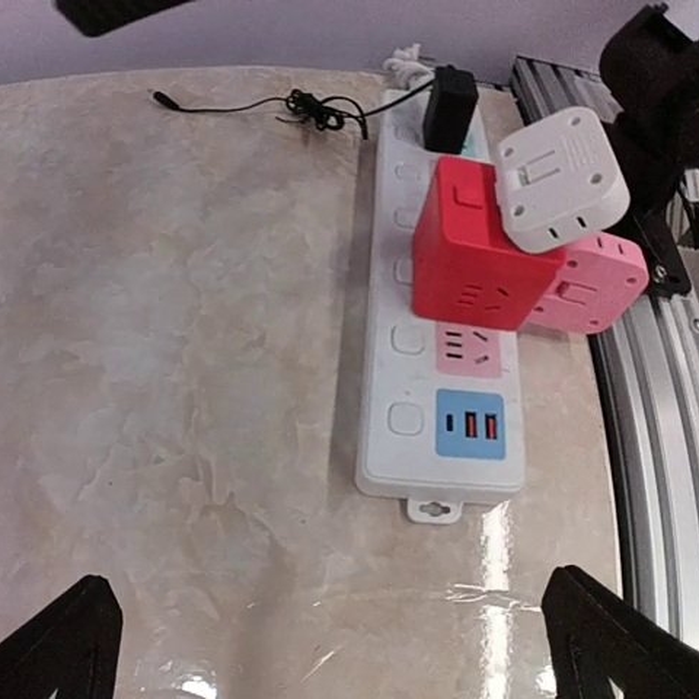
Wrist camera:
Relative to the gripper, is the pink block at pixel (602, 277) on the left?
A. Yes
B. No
B.
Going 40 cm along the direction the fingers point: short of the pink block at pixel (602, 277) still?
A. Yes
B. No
B.
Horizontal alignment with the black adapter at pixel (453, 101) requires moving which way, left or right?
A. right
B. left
A.
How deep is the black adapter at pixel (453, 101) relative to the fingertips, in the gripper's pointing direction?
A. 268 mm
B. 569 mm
A.
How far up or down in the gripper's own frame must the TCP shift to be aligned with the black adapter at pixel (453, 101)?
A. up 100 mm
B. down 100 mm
A.
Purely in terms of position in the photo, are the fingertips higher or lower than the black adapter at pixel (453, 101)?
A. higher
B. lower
B.
